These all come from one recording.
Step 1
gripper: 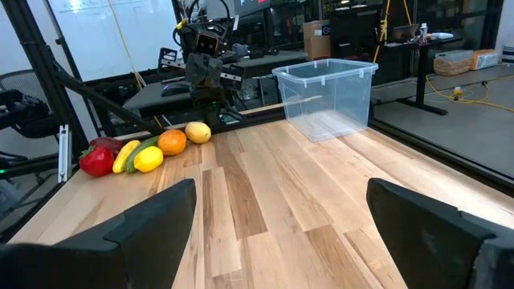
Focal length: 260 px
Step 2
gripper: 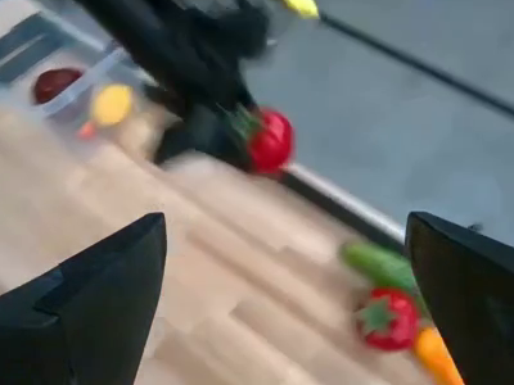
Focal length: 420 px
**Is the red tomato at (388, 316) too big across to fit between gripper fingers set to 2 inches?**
Yes

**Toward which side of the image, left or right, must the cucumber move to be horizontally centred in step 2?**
Left

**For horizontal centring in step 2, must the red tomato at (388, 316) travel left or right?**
Left

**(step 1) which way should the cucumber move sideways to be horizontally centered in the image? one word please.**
Right

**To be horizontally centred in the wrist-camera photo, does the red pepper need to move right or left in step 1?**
Right

